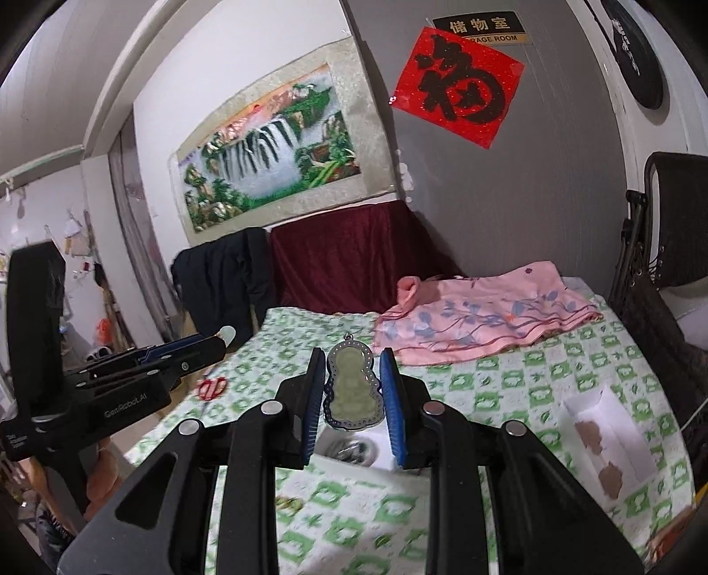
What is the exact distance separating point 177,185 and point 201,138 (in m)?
0.366

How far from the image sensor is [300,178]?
897mm

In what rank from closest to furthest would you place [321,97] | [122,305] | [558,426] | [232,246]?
[558,426] → [321,97] → [232,246] → [122,305]

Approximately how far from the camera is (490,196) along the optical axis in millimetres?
705

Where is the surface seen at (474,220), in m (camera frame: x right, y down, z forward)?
(0.375, -0.213, 0.756)

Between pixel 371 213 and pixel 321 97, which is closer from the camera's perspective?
pixel 371 213

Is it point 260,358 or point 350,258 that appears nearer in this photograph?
point 260,358

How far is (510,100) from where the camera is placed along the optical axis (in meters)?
0.546

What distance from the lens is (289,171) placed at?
2.960 ft

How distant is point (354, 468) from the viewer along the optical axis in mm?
288

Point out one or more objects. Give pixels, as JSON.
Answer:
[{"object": "white paper scrap", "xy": [606, 437]}]

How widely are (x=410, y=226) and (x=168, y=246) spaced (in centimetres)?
155.0

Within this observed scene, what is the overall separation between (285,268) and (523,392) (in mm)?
734

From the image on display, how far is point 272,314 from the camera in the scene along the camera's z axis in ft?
2.930

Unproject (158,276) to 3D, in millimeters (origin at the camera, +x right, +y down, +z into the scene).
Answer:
(-1890, -131, 2164)

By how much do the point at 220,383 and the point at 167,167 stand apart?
4.421 ft

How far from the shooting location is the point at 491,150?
644 mm

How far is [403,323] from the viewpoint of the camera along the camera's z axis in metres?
0.637
